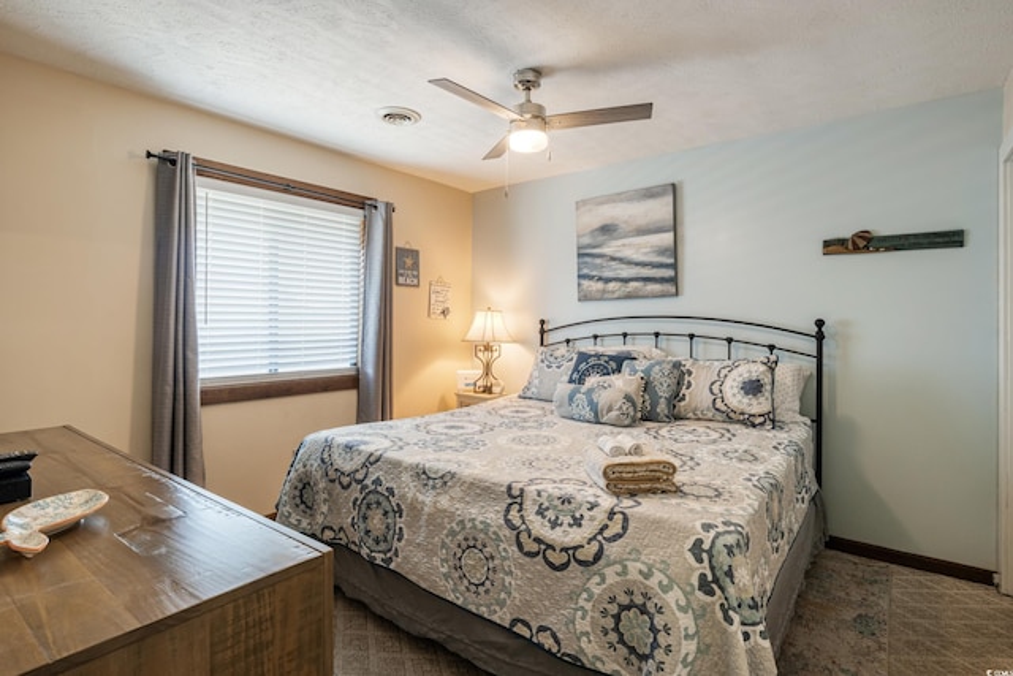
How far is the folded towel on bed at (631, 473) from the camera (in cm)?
162.9
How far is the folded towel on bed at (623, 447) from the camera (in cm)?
177.1
